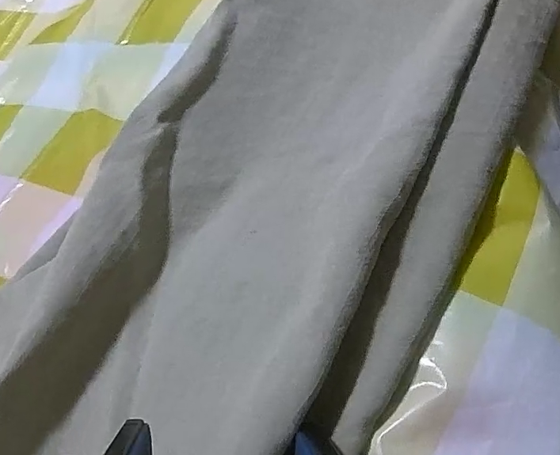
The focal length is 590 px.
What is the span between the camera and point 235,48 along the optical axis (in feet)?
0.764

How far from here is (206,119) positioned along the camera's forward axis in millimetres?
223

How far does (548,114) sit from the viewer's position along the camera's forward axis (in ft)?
0.685

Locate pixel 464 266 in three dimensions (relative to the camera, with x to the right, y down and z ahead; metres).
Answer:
(0.059, 0.011, 0.180)

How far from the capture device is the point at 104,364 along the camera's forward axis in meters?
0.196

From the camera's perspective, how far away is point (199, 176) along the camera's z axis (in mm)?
220

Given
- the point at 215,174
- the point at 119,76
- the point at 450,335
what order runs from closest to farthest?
1. the point at 450,335
2. the point at 215,174
3. the point at 119,76

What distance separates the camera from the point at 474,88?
7.82 inches

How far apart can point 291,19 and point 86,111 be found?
157 millimetres

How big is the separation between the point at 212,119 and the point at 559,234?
0.437 ft

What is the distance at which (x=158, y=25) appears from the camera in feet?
1.170

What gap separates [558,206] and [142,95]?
0.228m

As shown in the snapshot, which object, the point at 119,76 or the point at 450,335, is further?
the point at 119,76

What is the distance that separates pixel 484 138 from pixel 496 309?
58 millimetres

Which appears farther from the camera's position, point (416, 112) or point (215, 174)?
point (215, 174)

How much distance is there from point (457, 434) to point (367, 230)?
0.214 ft

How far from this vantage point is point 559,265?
178 millimetres

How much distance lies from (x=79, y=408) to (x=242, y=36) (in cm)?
16.1

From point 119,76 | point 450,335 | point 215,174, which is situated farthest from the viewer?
point 119,76

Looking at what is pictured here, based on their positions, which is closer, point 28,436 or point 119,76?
point 28,436

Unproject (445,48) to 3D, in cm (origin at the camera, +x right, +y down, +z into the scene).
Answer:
(6.1, -6.6, 20.3)

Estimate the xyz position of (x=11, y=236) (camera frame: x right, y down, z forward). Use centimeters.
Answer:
(-14.7, 0.3, 30.0)

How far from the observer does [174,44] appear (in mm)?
336
